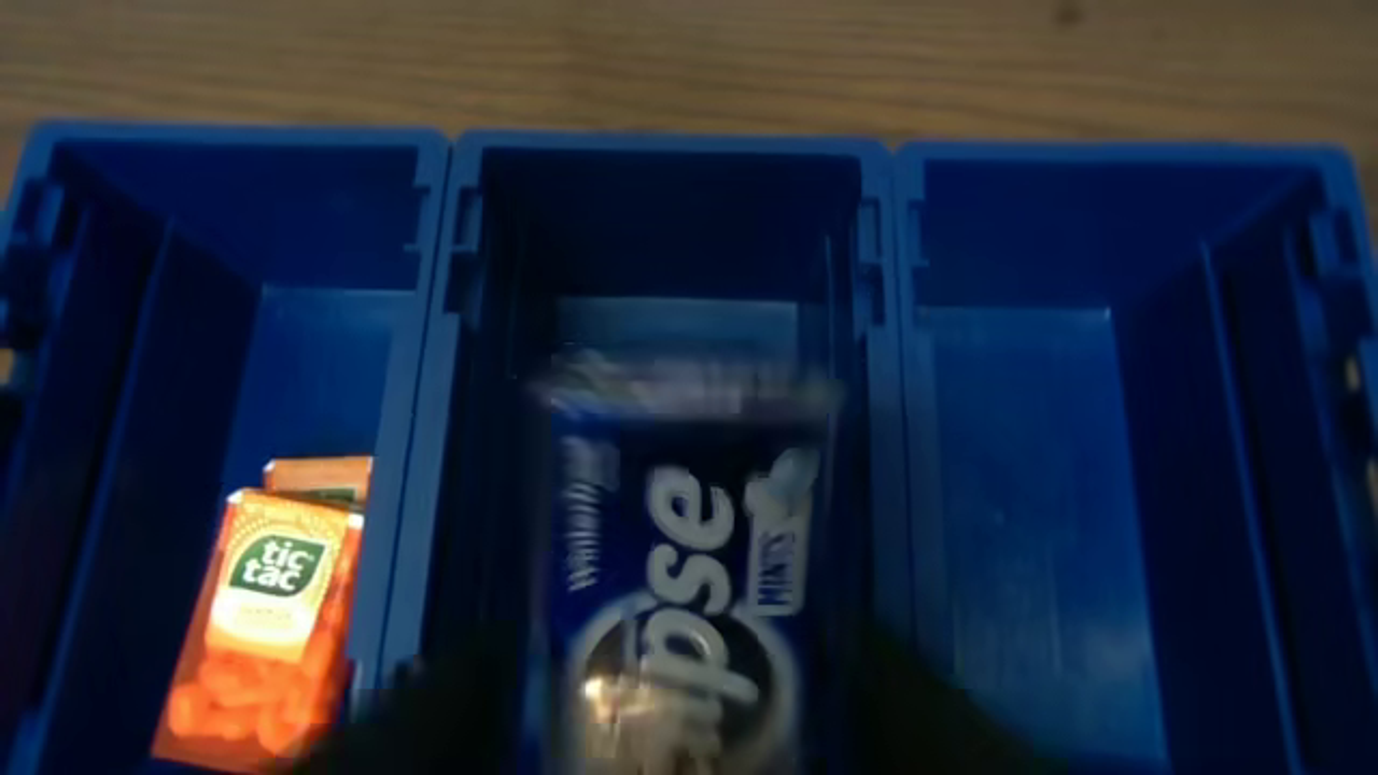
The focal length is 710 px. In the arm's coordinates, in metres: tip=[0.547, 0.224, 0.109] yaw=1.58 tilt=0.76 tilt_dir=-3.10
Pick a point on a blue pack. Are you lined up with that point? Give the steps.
Blue pack: at (679, 582)
Where the gripper would land, going straight down: (687, 610)
Gap right in the picture ≈ -0.001 m
Gap up in the picture ≈ 0.004 m
Picture right, in the arm's axes = (cos(yaw), sin(yaw)) = (cos(1.58), sin(1.58)) = (-0.009, 1.000)
Picture up, in the arm's axes = (-sin(yaw), cos(yaw)) = (-1.000, -0.009)
Move = gap right × picture right + gap up × picture up = -0.001 × (-0.009, 1.000) + 0.004 × (-1.000, -0.009) = (-0.004, -0.001) m
New position = tip + move = (0.547, 0.224) + (-0.004, -0.001) = (0.543, 0.223) m
Length of the move = √((-0.004)² + (-0.001)²) = 0.004 m
Lined up (within 0.02 m)? 0.004 < 0.02, so yes
